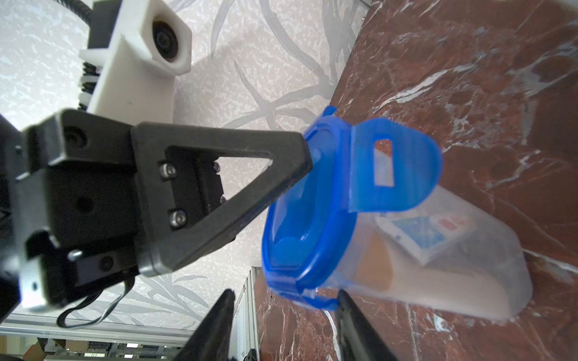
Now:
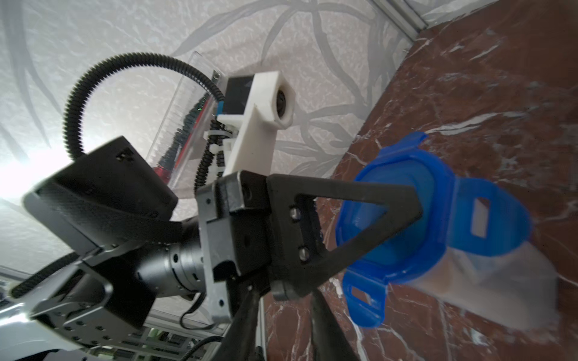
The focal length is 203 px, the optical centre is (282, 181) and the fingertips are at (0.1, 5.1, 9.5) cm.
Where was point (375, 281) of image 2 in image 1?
[289, 291]
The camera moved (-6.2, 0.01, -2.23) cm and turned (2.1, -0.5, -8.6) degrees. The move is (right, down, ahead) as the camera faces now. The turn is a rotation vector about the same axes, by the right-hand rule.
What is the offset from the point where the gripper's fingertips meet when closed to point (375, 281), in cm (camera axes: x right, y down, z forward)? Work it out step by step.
In image 1: (289, 291)
Lens distortion: small
With the camera's turn undone = (289, 291) rotated by (-2.1, 0.5, 8.6) degrees = (273, 301)
Shift in x = 273 - 375 = -102 px
Pixels from centre = 273 - 282 = -9 px
Depth = (focal length * move right - pixels from centre * move ahead) / shift = (203 * (-6.2) - (-9) * (-2.23)) / (-102) = (-1258.6 - 20.07) / (-102) = -1278.67 / (-102) = 12.5 cm
Right of the camera ~ 5.7 cm
Down from the camera ~ 5.7 cm
Offset = (right, down, depth) - fingertips = (5.7, 5.7, 12.5) - (0.1, 5.1, 9.5) = (5.6, 0.6, 3.0) cm
Between the fingers? no
